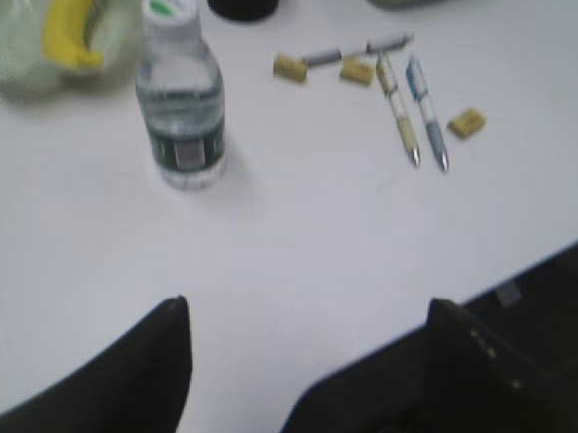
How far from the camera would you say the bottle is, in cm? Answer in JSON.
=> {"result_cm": 31.2}
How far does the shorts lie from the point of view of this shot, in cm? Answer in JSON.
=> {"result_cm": null}
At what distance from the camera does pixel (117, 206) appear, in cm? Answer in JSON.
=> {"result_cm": 39.5}
